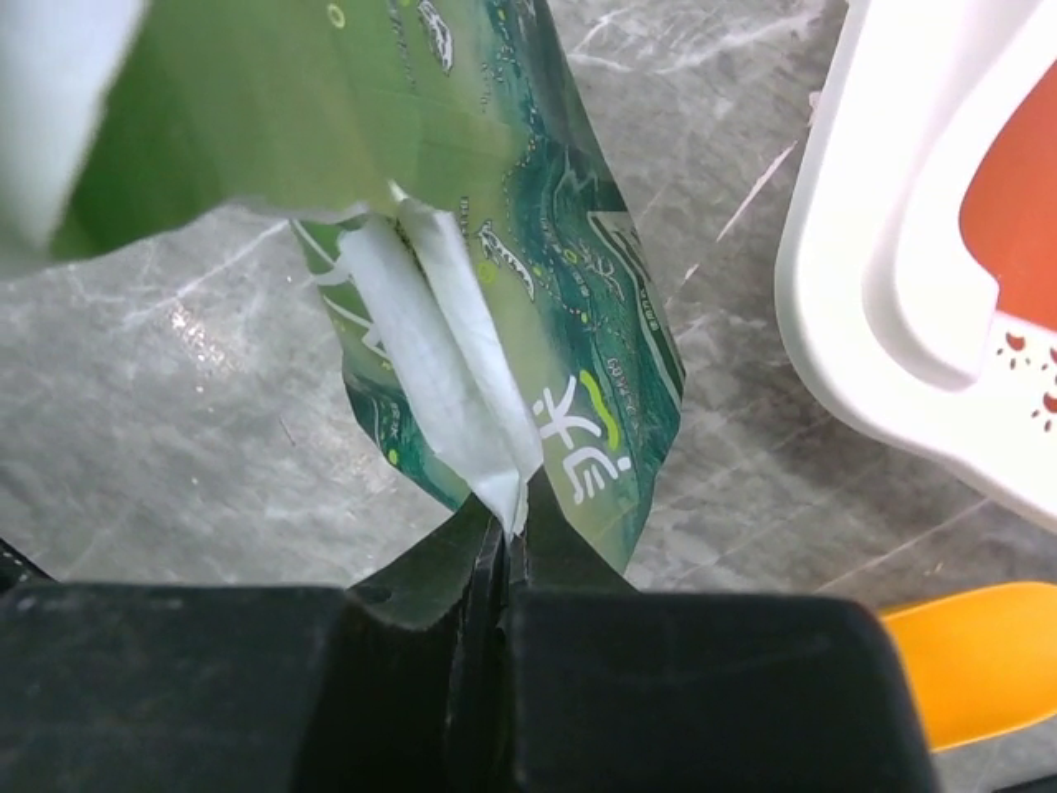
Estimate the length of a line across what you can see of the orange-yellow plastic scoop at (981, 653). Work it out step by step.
Real size ≈ 5.9 cm
Edges: (966, 591), (1001, 734)
Size in pixels = √((1001 − 966)² + (734 − 591)²) = 147 px
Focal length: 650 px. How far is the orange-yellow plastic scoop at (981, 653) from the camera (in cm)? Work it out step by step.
Depth = focal length × real size / size in pixels = 650 × 5.9 / 147 = 26.1 cm
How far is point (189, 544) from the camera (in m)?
0.31
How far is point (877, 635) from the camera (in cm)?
3.3
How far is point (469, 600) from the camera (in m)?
0.07
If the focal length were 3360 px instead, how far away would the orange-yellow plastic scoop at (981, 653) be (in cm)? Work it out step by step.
Depth = focal length × real size / size in pixels = 3360 × 5.9 / 147 = 134.9 cm
